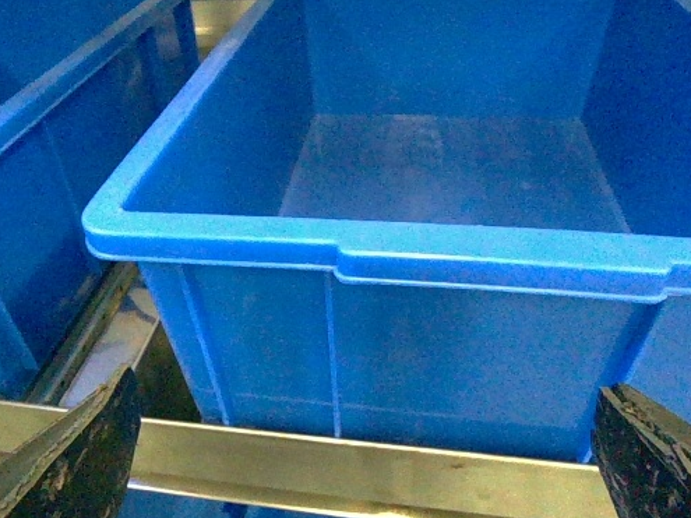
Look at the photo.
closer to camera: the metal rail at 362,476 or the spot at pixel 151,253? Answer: The spot at pixel 151,253
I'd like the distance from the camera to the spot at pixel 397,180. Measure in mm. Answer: 585 mm
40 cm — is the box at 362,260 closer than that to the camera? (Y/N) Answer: Y
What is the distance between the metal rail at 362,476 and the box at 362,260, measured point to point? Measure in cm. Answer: 15.9 cm
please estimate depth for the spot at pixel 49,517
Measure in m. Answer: 0.070 m
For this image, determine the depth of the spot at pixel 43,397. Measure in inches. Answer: 13.9 in
